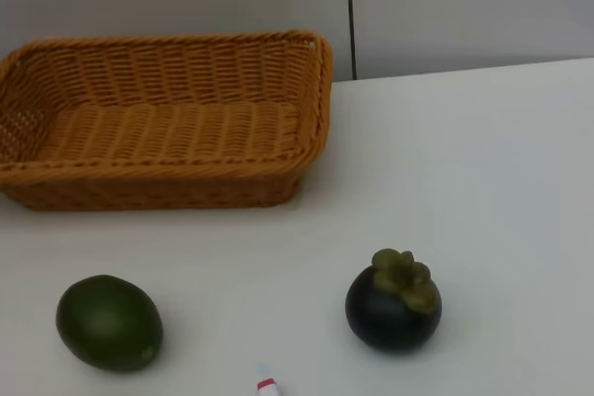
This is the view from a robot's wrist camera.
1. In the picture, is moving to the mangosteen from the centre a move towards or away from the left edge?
away from
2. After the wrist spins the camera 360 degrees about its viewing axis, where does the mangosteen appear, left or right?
right
